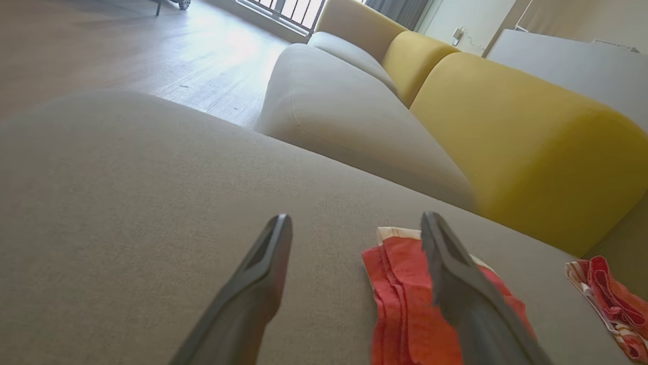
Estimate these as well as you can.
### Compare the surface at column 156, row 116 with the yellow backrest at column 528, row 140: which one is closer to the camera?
The surface at column 156, row 116.

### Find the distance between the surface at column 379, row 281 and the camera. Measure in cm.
27.1 cm.

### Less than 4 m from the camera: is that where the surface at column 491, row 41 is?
Yes.

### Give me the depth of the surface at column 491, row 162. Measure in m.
0.924 m.

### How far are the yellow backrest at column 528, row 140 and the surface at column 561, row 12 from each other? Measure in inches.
59.2 in.

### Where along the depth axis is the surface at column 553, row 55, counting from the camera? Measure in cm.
131.7 cm.

